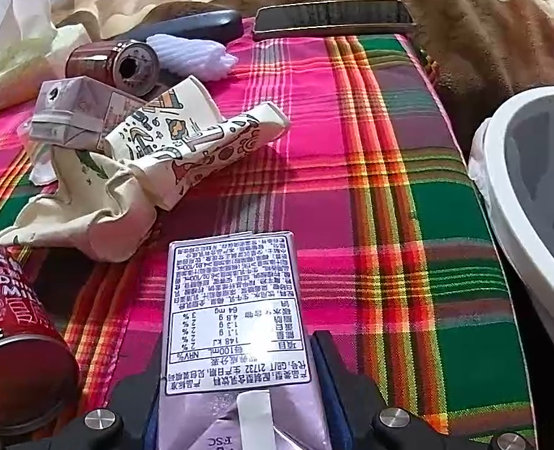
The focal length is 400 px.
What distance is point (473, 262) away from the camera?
0.506 ft

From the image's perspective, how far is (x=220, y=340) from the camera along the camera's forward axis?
0.087m

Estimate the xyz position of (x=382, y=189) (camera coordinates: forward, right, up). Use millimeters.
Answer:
(191, 51, 17)

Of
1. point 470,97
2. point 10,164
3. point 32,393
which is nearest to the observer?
point 32,393

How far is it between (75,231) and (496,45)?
60.1 cm

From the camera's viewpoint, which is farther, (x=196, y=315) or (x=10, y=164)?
(x=10, y=164)

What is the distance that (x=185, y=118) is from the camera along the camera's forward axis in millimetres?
219

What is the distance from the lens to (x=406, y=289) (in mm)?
151

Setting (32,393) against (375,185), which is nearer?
(32,393)

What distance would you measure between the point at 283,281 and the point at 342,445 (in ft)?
0.138

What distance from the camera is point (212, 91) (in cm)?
28.4

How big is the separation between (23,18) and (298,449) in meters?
0.476

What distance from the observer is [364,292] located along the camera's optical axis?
153 millimetres

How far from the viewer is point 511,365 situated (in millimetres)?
122

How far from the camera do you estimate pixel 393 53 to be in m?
0.294

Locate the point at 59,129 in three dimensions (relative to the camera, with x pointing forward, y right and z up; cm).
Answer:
(17.7, -10.8, 4.9)

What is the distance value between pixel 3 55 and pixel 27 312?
0.405 metres

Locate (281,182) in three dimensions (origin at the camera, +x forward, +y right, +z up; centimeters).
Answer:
(20.6, 0.2, 2.2)

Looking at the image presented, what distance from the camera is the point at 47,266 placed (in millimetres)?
189

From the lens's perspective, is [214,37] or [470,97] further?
[470,97]

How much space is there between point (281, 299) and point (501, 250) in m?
0.126

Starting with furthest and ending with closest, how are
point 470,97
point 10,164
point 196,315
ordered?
point 470,97, point 10,164, point 196,315

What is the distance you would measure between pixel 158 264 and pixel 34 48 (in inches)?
13.65
